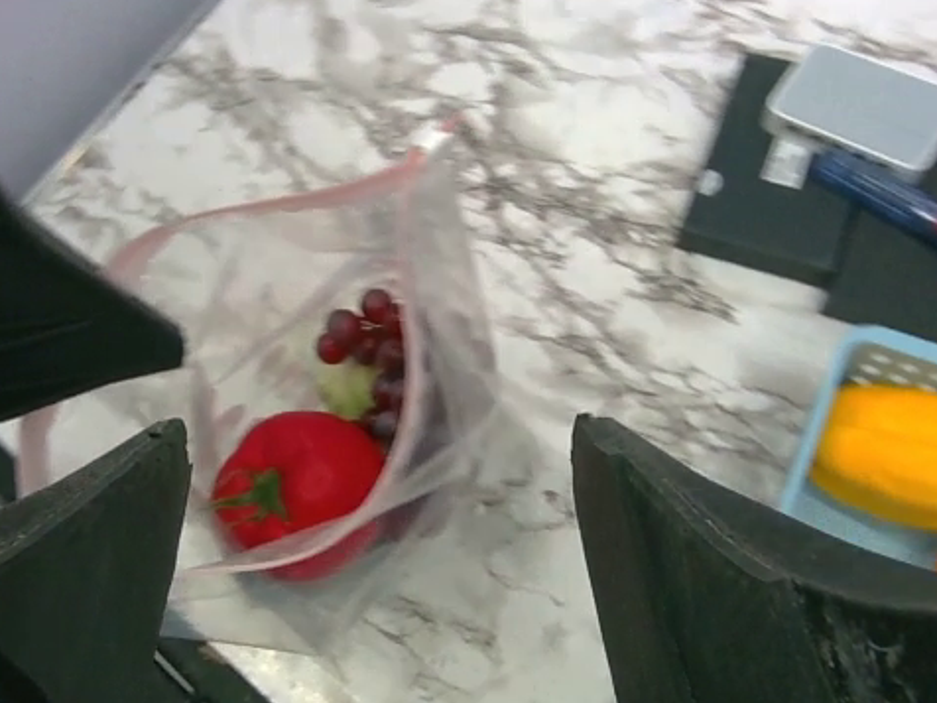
**Robot, how far forward along the gripper's axis is the yellow pepper from your fingertips, in cm?**
About 13.2 centimetres.

**The basket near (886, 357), left of the hand or right of it?**
Right!

**how far till the fingertips are even with the basket
Use cm.**
17.9 centimetres from the fingertips.

